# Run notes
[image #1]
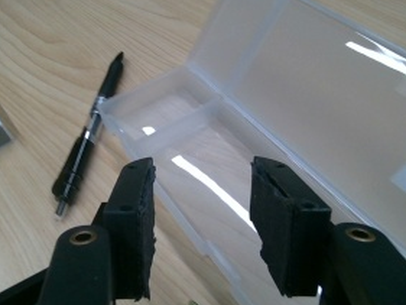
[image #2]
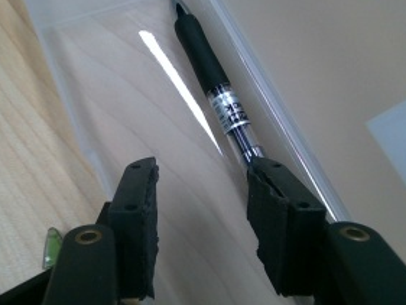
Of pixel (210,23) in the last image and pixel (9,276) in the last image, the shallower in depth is pixel (9,276) in the last image.
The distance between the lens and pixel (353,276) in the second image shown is 2 inches.
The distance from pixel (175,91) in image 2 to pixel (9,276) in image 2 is 4 inches.
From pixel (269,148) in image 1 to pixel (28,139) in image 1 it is 6 inches.
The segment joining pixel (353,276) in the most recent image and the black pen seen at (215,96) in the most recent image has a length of 4 inches.
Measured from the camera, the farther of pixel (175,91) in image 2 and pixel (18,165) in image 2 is pixel (175,91) in image 2.
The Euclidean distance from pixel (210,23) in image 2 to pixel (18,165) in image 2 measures 4 inches.
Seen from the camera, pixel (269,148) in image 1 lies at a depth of 8 inches.
